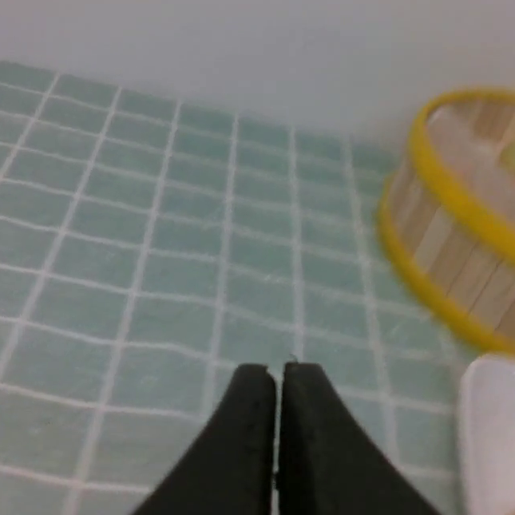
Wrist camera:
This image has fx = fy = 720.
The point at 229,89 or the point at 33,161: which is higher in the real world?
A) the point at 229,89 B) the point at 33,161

A

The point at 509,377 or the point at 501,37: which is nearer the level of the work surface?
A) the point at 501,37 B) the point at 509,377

B

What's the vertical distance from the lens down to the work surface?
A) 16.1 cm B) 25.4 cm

B

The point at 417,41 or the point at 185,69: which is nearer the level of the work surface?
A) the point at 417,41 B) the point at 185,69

B

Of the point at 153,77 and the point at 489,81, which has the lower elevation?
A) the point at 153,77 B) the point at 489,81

A

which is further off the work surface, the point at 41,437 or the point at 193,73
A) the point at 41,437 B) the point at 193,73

B

